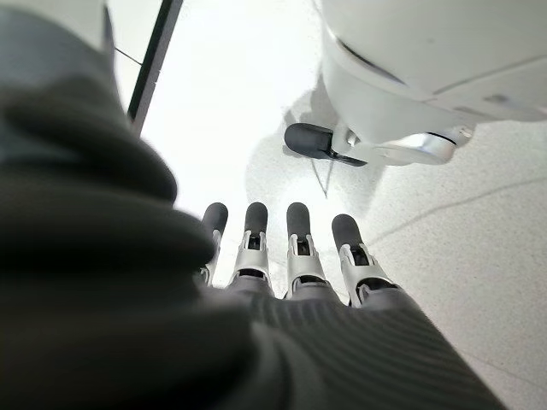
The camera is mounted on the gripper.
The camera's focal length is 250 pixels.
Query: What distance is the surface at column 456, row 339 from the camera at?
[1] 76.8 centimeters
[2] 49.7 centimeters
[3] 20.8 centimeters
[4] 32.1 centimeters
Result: 2
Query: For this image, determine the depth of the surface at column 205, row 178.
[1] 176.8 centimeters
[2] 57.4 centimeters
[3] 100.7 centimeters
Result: 2
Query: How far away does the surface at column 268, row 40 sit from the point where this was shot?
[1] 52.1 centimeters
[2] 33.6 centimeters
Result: 1
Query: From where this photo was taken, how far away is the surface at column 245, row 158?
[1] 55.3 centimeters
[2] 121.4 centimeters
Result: 1
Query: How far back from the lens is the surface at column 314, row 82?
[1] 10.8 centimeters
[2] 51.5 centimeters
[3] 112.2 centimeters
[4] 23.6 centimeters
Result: 2
